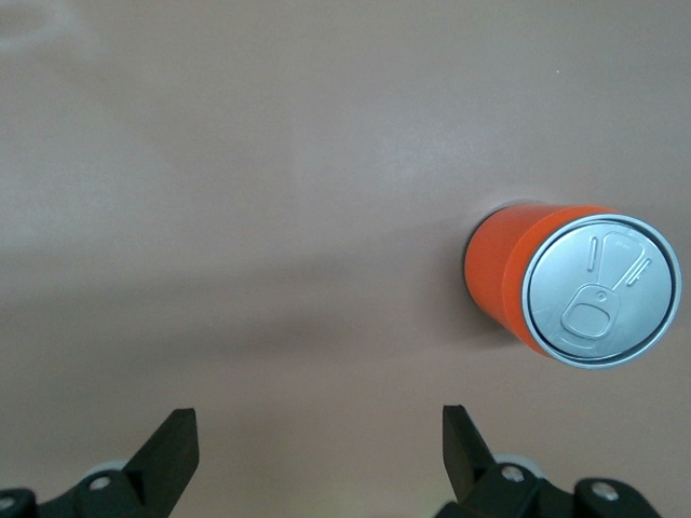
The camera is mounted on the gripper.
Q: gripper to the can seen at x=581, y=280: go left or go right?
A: Right
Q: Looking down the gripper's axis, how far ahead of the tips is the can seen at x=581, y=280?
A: 26.9 cm
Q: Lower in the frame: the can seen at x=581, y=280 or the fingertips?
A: The fingertips
